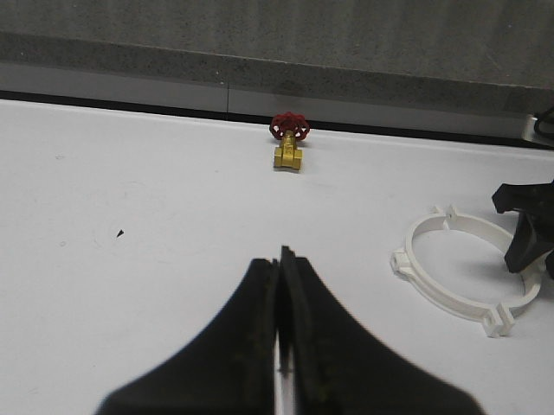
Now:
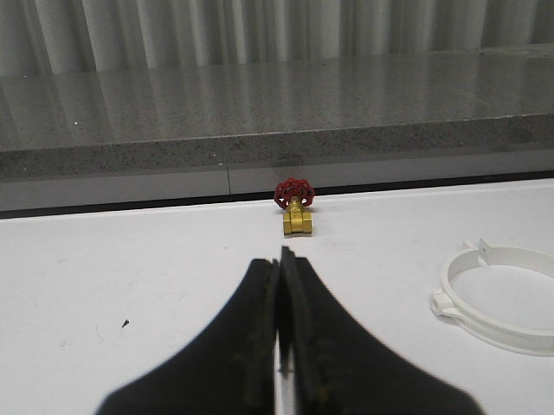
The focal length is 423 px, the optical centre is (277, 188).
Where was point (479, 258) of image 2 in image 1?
[445, 222]
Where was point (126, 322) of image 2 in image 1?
[121, 232]
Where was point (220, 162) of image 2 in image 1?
[221, 81]
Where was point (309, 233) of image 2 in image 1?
[297, 170]
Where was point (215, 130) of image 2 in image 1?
[221, 46]
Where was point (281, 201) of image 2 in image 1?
[276, 130]
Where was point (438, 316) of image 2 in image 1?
[395, 271]
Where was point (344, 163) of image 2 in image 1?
[343, 102]
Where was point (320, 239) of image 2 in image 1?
[306, 178]
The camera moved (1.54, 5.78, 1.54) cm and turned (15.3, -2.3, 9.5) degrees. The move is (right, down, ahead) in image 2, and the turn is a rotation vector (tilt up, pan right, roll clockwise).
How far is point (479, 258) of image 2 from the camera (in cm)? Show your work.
Match in image 1: (445, 222)
Lens distortion: small
With the camera's turn undone = (445, 222) rotated by (-15.3, 2.3, -9.5) degrees = (487, 310)
Parallax in y = 310 - 258 = 52 px
Pixels from centre = 310 - 188 = 122 px
Depth = (focal length · move down - pixels from centre · move ahead) / parallax = (423 · 5.78 - 122 · 1.54) / 52 = (2444.94 - 187.88) / 52 = 2257.06 / 52 = 43.4 cm
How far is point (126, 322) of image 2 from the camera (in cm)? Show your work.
Match in image 1: (121, 232)
Lens distortion: small
With the camera's turn undone = (121, 232) rotated by (-15.3, 2.3, -9.5) degrees = (149, 377)
Parallax in y = 377 - 322 = 55 px
Pixels from centre = 377 - 188 = 189 px
Depth = (focal length · move down - pixels from centre · move ahead) / parallax = (423 · 5.78 - 189 · 1.54) / 55 = (2444.94 - 291.06) / 55 = 2153.88 / 55 = 39.2 cm
